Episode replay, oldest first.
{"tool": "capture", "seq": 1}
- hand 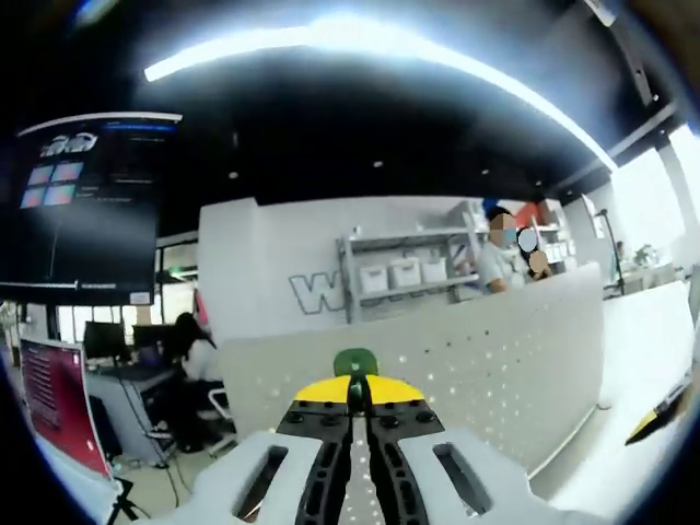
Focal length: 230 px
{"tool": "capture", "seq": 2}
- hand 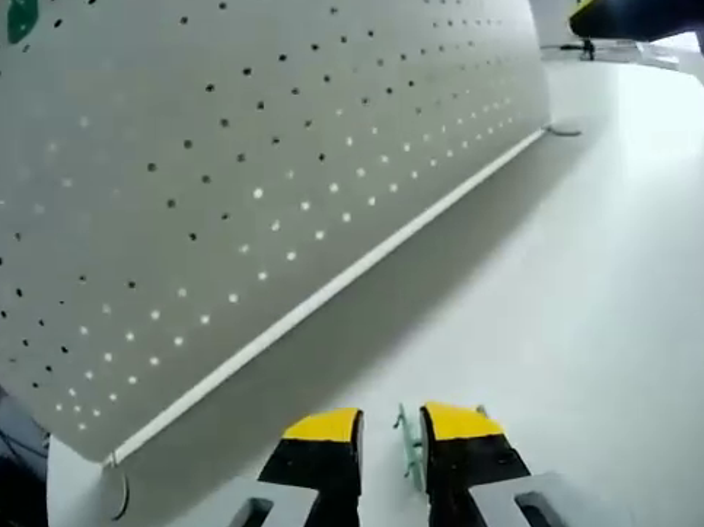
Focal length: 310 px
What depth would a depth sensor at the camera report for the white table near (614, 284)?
Approximately 0.5 ft
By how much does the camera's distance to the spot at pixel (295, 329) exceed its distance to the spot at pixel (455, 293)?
Approximately 0.1 ft
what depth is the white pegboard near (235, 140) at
Approximately 0.6 ft
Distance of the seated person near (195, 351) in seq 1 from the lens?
Approximately 4.7 ft
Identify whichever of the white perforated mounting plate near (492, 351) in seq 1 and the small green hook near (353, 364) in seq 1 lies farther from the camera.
The white perforated mounting plate
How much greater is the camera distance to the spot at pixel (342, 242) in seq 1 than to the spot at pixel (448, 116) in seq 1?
Approximately 3.0 ft
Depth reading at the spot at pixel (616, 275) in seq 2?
Approximately 0.5 ft
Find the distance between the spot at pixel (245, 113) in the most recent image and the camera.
Approximately 0.6 ft
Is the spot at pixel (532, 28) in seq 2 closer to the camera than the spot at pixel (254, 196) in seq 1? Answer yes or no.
Yes
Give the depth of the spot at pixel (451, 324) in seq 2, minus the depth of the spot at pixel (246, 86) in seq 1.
-3.5 ft
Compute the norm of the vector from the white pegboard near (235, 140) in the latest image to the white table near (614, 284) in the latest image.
Approximately 0.8 ft
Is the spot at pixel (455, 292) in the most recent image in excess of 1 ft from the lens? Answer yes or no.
No
